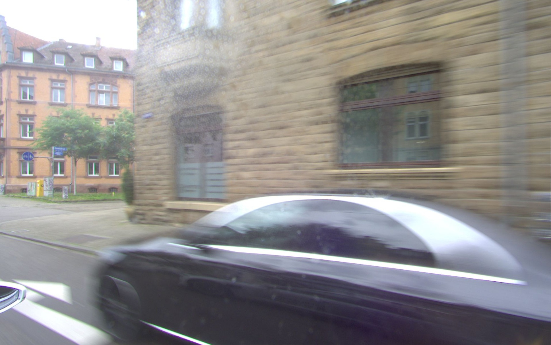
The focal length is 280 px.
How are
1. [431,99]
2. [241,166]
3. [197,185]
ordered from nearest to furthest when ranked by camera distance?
[431,99] < [241,166] < [197,185]

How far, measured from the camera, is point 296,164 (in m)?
6.60

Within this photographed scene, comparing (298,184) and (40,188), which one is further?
(40,188)

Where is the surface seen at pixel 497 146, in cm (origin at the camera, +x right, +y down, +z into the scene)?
(377, -52, 480)

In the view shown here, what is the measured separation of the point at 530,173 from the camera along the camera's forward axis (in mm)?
4440

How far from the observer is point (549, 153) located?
4337 mm

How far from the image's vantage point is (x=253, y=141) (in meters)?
7.19

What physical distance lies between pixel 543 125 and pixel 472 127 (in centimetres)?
91

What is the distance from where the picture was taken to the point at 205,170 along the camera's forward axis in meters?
8.38

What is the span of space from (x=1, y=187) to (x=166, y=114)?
31.3 m

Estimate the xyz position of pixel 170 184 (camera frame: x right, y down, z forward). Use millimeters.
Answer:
(-3258, 207, 8691)

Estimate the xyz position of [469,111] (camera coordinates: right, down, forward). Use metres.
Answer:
(3.43, -1.12, 4.98)

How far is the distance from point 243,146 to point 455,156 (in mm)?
4675

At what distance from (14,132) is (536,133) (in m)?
39.3

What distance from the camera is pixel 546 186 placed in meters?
4.33

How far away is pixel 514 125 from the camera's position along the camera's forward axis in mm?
4609

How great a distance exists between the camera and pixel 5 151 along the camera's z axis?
1131 inches

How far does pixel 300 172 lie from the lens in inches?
257

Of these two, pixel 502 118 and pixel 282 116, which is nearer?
pixel 502 118

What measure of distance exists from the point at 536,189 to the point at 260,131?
534 centimetres

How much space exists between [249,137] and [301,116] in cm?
147

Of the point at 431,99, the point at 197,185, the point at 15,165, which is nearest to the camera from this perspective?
the point at 431,99

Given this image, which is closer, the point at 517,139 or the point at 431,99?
the point at 517,139
